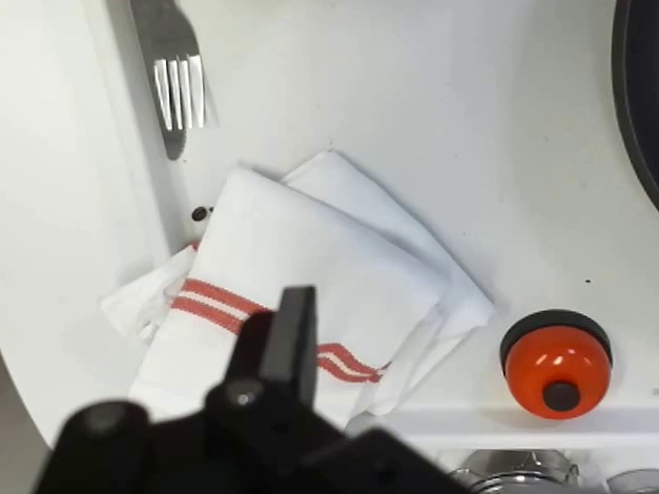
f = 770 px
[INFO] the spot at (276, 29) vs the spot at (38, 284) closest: the spot at (276, 29)
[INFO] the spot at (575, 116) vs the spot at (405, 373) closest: the spot at (575, 116)
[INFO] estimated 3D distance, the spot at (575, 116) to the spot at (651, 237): 0.091 m
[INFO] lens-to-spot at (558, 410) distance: 0.472 m
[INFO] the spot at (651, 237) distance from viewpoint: 0.449 m
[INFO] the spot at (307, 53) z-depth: 0.434 m
